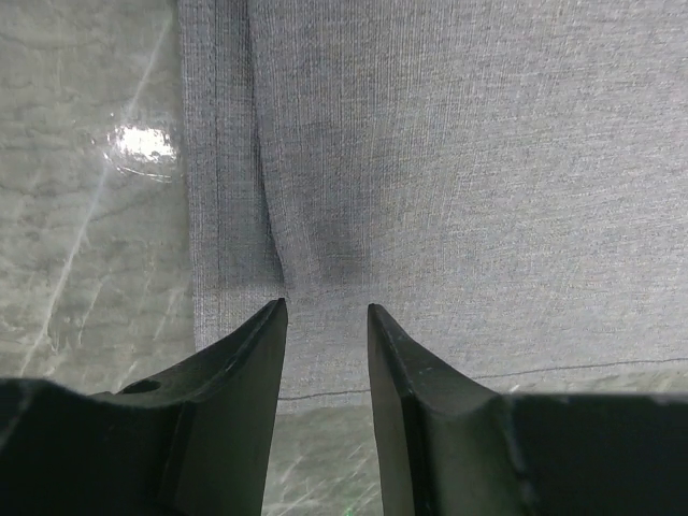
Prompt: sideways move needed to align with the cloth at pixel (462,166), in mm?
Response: right 51

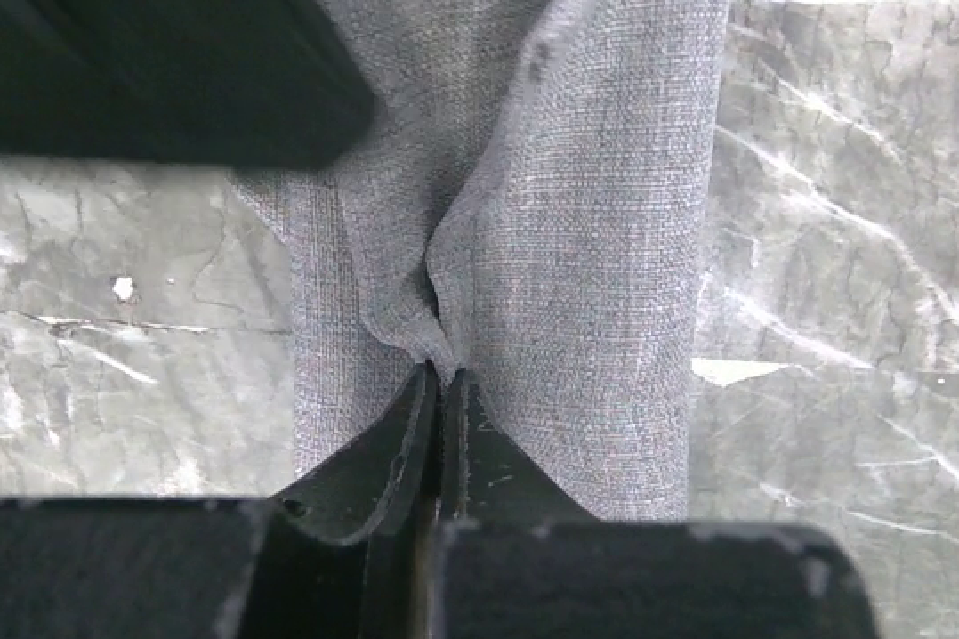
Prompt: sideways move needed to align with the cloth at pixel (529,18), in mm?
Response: right 15

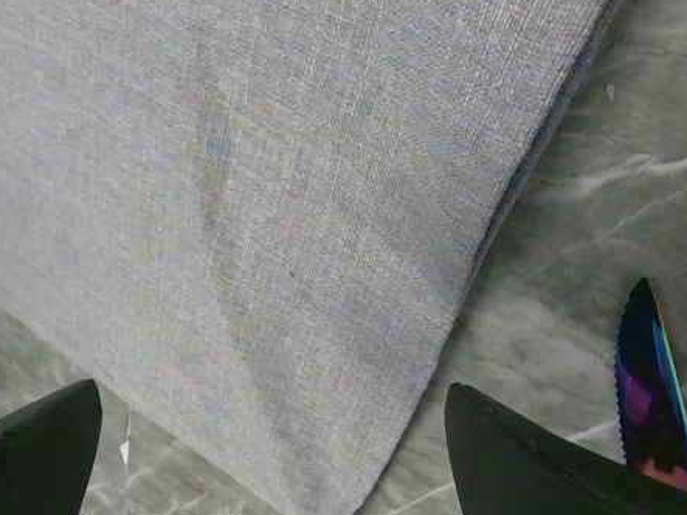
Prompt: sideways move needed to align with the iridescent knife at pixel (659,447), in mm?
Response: right 107

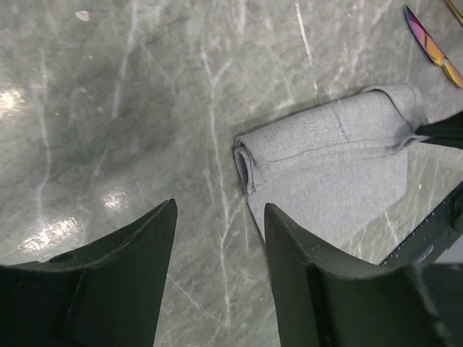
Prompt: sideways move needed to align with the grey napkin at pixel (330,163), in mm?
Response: right 115

